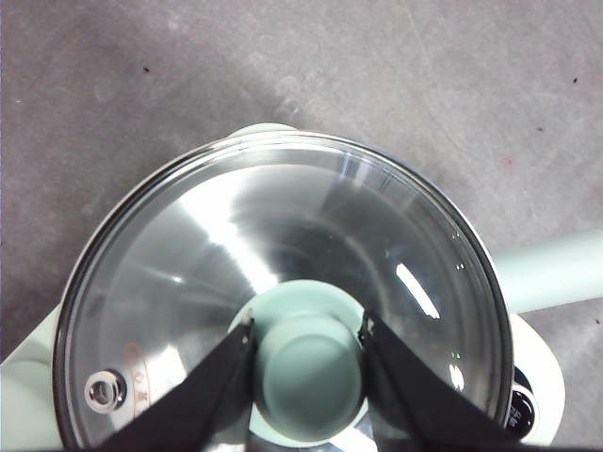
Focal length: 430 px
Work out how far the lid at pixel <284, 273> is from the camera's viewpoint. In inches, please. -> ~6.6 inches
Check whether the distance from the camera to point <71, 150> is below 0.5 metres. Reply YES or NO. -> YES
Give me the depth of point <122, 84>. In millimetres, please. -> ~298 millimetres
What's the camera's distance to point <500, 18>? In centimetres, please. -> ~33.7 centimetres
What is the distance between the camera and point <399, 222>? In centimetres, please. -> ~16.9 centimetres
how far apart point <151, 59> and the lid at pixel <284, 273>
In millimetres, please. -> ~217 millimetres
